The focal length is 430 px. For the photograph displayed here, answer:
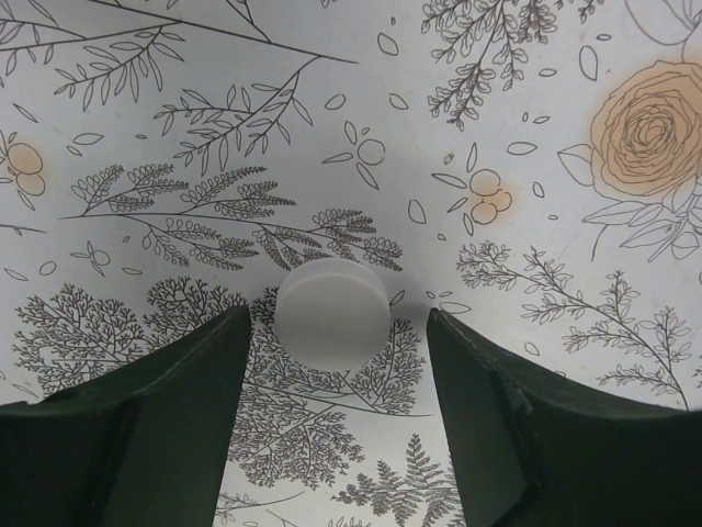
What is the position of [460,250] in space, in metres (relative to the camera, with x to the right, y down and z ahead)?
(0.039, -0.006, 0.144)

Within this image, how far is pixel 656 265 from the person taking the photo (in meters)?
0.14

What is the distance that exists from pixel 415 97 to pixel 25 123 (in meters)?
0.12

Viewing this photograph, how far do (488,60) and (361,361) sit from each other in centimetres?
10.1

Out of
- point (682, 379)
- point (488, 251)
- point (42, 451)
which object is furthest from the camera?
point (682, 379)

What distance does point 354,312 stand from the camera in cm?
14.4

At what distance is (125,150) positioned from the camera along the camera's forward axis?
13.1cm

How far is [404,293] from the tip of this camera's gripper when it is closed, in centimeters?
2.5

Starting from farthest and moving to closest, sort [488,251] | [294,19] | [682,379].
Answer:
[682,379] → [488,251] → [294,19]

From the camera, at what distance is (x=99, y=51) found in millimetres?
119

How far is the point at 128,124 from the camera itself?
0.13 m

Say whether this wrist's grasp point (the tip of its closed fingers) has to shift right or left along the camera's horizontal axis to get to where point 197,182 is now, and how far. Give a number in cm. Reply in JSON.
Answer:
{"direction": "left", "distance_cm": 4.4}

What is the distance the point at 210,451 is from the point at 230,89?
0.323 ft

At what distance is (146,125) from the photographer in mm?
128

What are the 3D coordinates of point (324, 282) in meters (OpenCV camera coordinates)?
(-0.006, 0.005, 0.139)

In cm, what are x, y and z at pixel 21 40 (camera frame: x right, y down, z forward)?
(-8.9, -6.3, 11.8)

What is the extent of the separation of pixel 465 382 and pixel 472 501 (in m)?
0.03

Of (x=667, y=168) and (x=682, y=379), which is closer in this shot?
(x=667, y=168)

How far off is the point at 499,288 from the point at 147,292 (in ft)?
0.41

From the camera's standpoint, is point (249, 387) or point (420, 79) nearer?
point (420, 79)

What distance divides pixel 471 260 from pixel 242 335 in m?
0.08

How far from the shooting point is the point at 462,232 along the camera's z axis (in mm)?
141

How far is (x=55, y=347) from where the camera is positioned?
0.16 m

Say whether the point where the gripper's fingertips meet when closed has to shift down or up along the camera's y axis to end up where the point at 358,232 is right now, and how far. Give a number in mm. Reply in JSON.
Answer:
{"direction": "up", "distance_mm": 29}

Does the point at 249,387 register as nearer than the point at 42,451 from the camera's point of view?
No

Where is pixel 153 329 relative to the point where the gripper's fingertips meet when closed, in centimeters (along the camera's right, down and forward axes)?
(-6.9, 0.5, 0.9)

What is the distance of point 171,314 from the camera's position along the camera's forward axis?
0.509 ft
